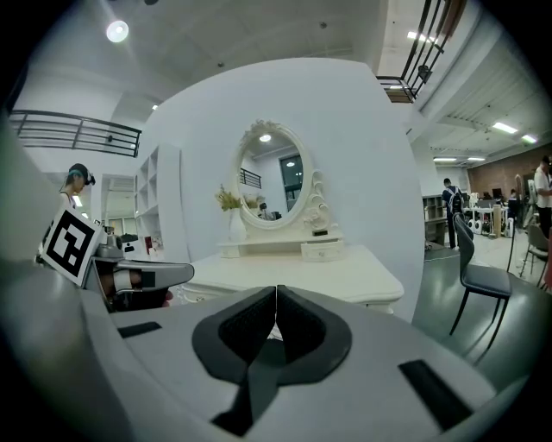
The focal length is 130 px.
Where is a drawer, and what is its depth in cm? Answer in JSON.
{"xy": [321, 251], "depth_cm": 49.3}
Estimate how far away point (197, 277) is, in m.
0.48
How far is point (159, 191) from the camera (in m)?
0.95
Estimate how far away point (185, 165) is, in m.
1.11
